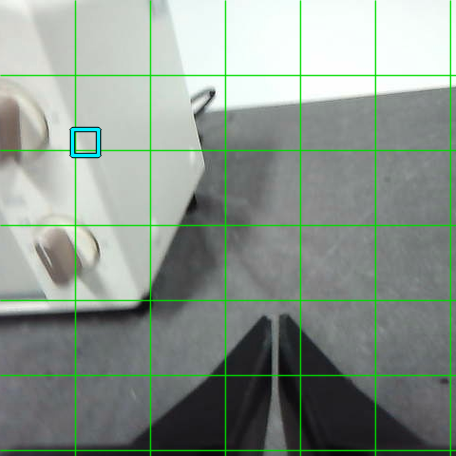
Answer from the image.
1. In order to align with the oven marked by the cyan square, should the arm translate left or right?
left
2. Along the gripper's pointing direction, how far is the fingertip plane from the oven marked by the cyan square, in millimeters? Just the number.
123
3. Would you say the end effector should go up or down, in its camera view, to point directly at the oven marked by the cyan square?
up
